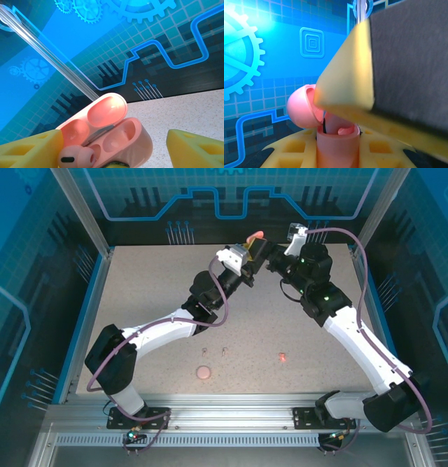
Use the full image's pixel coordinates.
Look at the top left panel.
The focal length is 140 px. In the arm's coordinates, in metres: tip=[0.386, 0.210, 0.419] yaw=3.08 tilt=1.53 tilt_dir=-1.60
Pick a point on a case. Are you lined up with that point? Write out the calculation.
Case: at (139, 143)
Spot straight below the gripper: (114, 136)
Offset right in the image ~ 0.016 m
Offset up in the image ~ -0.010 m
Image right, in the arm's axes = (cos(yaw), sin(yaw)) = (cos(3.08), sin(3.08)) = (-0.998, 0.062)
Image up, in the arm's axes = (-sin(yaw), cos(yaw)) = (-0.062, -0.998)
Move = offset right * image right + offset up * image up = 0.016 * (-0.998, 0.062) + (-0.010) * (-0.062, -0.998) = (-0.015, 0.011) m
New position = tip + move = (0.386, 0.210) + (-0.015, 0.011) = (0.371, 0.221) m
Length of the move = sqrt((-0.015)**2 + 0.011**2) = 0.019 m
Lined up (within 0.02 m)? 0.019 < 0.02, so yes
